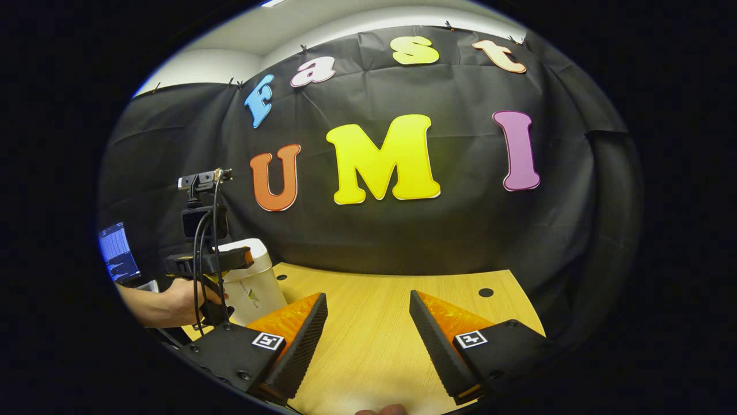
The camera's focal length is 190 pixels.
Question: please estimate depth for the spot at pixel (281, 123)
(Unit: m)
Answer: Approximately 0.641 m.

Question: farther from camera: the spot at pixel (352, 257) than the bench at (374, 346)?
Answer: yes

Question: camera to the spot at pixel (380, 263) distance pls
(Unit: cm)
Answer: About 68.2 cm from the camera.

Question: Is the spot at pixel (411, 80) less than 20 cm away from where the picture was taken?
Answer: no

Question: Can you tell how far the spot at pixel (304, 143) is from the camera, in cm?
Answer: Roughly 63.2 cm.

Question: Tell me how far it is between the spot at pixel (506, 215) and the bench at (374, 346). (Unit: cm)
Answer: approx 59.3 cm

